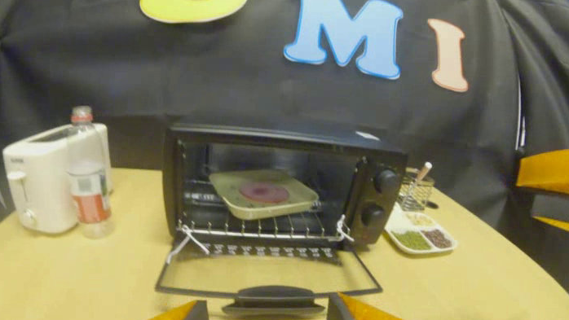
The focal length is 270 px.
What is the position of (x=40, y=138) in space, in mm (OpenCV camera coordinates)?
(-441, -62, 321)

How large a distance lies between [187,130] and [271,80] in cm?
42.5

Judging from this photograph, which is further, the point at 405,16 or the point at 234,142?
the point at 405,16

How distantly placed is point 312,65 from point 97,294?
0.755m

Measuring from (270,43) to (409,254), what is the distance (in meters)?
0.665

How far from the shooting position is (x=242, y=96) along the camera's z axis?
0.686 metres

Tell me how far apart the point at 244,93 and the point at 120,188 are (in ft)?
1.409

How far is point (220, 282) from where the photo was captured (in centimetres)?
31.3

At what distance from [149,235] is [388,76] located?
0.787 meters

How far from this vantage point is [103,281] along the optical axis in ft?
0.851

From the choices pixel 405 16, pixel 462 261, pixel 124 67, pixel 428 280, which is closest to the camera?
pixel 428 280

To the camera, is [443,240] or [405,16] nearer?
[443,240]

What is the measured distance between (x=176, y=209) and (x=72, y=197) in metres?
0.183

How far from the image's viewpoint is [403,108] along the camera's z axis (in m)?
0.760

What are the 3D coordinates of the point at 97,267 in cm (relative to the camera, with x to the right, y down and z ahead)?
(-27.6, 17.5, 28.1)

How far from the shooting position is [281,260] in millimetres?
378

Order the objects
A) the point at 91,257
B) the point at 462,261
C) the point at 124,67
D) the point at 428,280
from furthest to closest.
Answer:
the point at 124,67 > the point at 462,261 > the point at 428,280 > the point at 91,257

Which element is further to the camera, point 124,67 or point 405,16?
point 405,16

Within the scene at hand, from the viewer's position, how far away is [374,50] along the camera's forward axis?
0.700 meters

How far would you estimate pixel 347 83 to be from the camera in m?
0.718

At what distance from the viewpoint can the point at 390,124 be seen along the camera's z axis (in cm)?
76.9

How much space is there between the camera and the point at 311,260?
1.272 ft

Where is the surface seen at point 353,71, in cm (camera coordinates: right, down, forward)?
(20.5, -29.8, 71.0)
